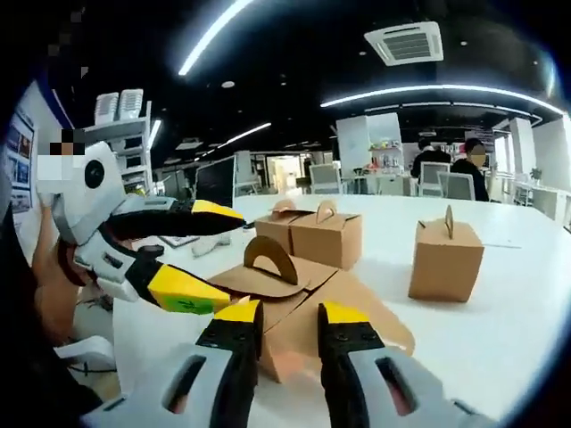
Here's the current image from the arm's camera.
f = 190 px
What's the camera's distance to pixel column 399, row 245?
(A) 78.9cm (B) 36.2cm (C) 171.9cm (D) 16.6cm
(B) 36.2cm

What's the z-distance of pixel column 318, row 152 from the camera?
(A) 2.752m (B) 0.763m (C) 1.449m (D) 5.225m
(D) 5.225m

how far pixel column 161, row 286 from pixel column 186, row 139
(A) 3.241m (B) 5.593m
(B) 5.593m

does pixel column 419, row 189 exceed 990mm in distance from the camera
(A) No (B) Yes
(B) Yes

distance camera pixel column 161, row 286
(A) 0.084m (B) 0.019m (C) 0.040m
(A) 0.084m

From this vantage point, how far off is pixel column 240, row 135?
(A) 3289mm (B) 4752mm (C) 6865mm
(B) 4752mm

